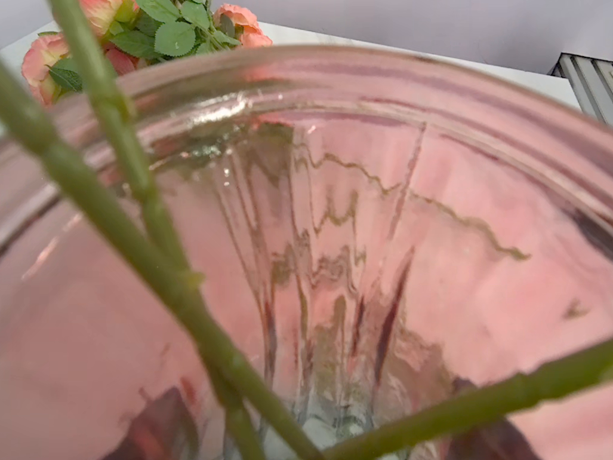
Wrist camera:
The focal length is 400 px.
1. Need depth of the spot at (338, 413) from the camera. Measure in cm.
I'd estimate 9.1 centimeters.
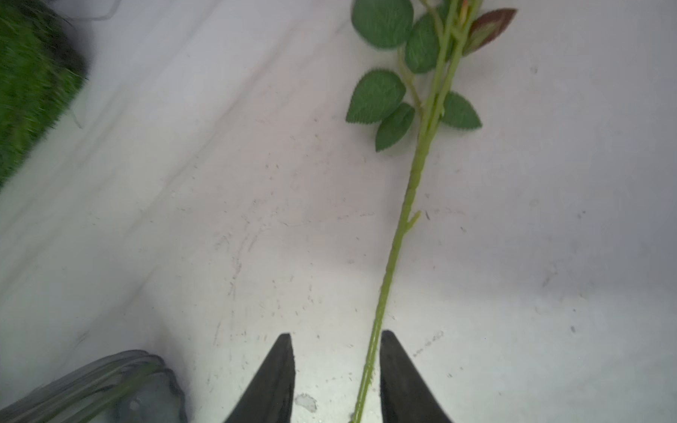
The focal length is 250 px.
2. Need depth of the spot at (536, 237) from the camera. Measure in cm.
I'd estimate 13.7 centimeters.
